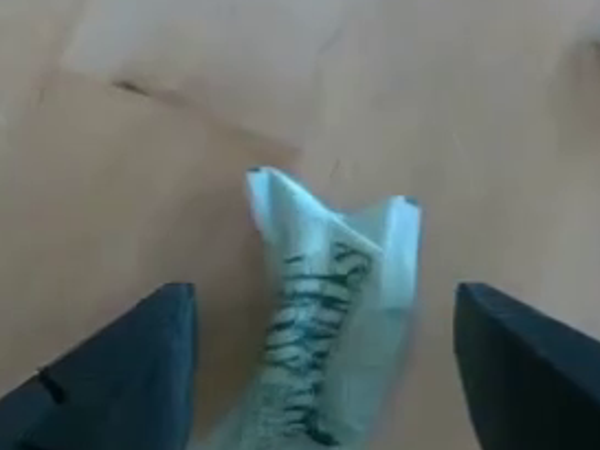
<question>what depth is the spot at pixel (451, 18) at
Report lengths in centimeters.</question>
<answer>12.8</answer>
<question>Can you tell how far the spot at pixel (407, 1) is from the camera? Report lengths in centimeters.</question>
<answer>12.7</answer>
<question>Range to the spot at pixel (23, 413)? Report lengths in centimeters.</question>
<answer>6.5</answer>
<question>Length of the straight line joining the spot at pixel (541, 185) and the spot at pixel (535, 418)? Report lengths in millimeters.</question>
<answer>49</answer>
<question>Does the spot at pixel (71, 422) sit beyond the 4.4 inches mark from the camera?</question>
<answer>No</answer>
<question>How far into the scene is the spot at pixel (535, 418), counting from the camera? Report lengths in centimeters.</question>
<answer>8.6</answer>
